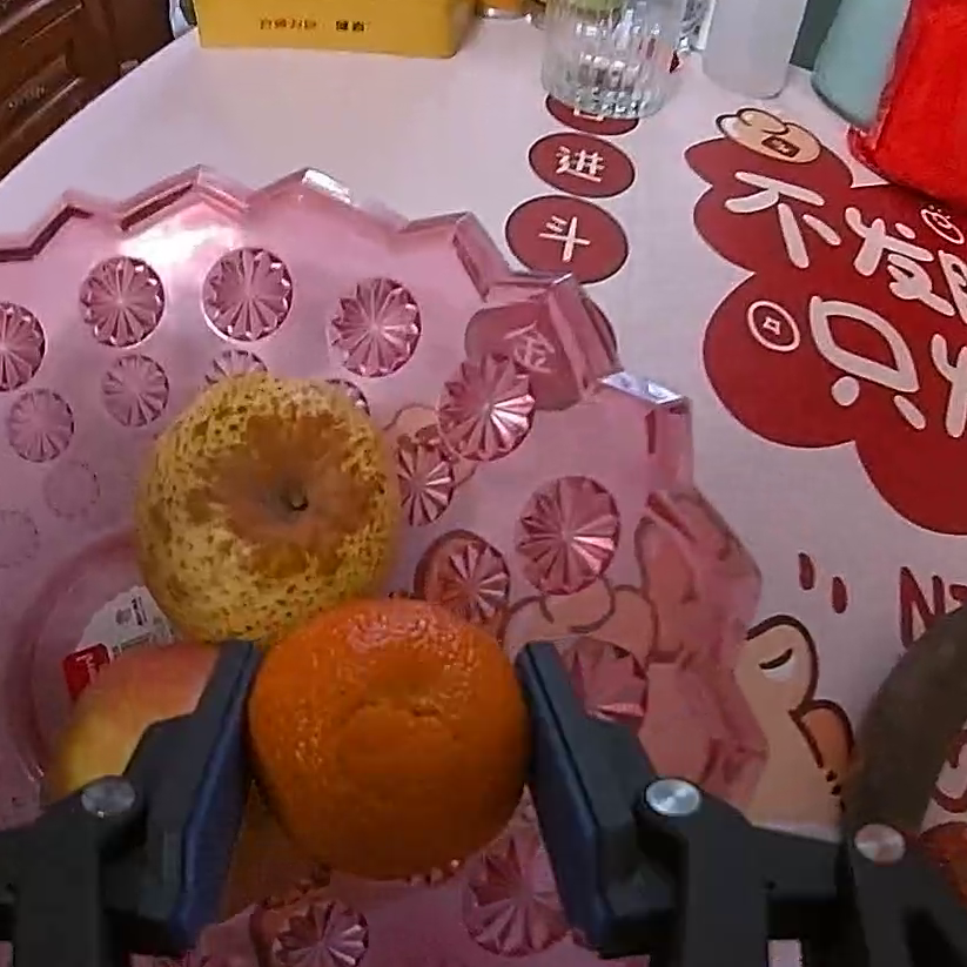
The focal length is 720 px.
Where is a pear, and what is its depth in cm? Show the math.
Location: (263, 505)
Endpoints: (135, 509), (400, 509)
Apparent span = 400 − 135 = 265 px
Actual span ≈ 6.2 cm
Distance = focal length × actual span / apparent span = 720 × 6.2 / 265 = 16.8 cm
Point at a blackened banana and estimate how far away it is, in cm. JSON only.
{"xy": [962, 676], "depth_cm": 16.1}
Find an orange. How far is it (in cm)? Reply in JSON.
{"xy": [393, 734], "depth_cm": 9.1}
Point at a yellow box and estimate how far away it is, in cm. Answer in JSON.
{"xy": [334, 0], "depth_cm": 38.9}
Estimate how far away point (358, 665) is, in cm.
9.6
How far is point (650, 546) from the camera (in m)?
0.152
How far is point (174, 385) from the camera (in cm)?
22.4
